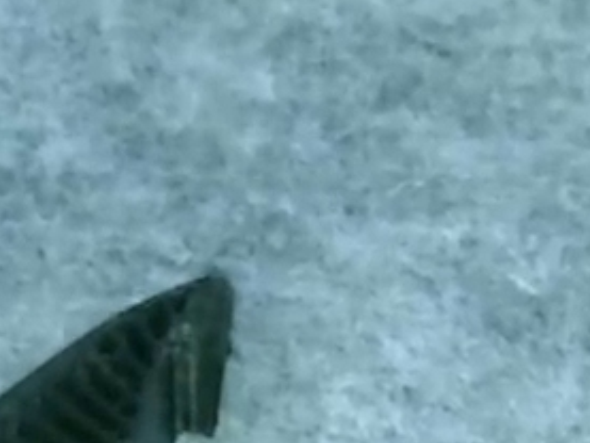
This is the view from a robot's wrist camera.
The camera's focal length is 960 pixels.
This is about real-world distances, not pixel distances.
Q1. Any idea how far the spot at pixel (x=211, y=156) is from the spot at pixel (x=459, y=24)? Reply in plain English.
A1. Looks like 31 millimetres.

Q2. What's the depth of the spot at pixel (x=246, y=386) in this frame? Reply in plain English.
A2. It's roughly 124 millimetres from the lens.

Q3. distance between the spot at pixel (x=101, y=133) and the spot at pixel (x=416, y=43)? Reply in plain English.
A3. It comes to 36 millimetres.

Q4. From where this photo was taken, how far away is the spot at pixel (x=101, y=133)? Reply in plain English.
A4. It's 106 millimetres away.

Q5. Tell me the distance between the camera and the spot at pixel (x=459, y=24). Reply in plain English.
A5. 100 millimetres.

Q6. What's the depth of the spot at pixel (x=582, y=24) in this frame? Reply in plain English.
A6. Depth: 100 millimetres.

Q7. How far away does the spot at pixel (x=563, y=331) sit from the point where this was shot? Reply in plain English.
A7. The camera is 120 millimetres from the spot at pixel (x=563, y=331).

